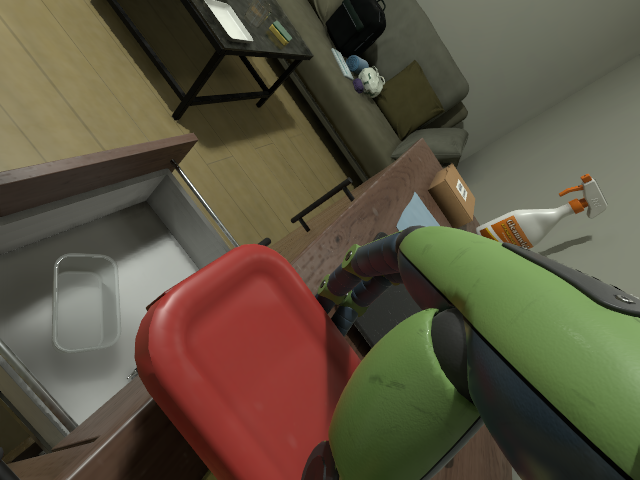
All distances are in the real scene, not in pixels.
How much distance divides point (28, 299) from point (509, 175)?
5.923ft

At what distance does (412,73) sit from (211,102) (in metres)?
1.42

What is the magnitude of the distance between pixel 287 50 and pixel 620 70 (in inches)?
81.91

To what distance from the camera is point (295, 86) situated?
236.1cm

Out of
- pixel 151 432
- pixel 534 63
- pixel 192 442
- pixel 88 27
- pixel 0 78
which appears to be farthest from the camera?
pixel 534 63

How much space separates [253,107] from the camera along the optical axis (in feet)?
6.10

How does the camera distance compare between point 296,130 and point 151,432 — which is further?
point 296,130

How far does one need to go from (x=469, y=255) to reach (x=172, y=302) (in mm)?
116

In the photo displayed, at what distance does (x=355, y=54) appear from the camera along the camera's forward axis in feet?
6.98

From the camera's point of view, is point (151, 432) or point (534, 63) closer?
point (151, 432)

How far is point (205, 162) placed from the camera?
1413mm

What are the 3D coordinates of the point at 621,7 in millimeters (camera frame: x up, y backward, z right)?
(1437, -2048, 1863)

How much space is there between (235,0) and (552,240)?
1434 mm

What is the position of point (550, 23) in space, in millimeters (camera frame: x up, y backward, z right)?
(1445, -2212, 1538)

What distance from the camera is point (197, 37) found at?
177.1 cm

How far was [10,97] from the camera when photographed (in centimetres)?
97.1

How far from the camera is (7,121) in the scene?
937mm

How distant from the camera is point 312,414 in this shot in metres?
0.17

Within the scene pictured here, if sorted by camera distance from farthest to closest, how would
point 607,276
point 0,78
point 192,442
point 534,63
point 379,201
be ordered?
point 534,63 > point 0,78 > point 607,276 > point 379,201 > point 192,442

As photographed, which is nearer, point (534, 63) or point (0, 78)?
point (0, 78)

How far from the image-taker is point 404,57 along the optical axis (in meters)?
2.27

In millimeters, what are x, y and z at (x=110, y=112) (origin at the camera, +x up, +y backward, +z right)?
(457, -1189, -751)

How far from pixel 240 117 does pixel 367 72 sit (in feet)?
2.96
